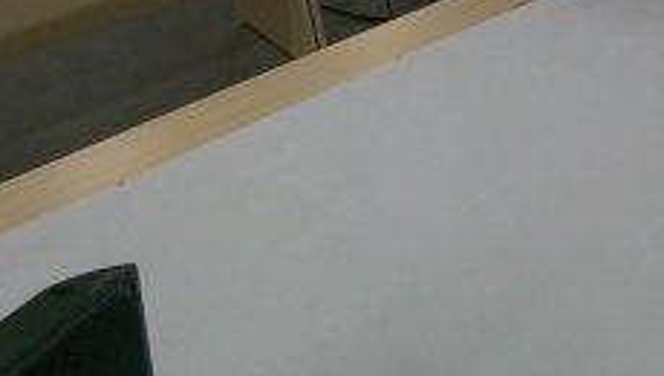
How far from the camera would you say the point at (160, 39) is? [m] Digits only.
2.341
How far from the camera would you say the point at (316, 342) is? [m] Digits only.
0.260
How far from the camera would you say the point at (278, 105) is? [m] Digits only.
0.470
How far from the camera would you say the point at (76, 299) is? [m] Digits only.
0.080
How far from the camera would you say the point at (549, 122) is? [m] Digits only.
0.352
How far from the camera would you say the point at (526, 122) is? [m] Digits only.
0.357
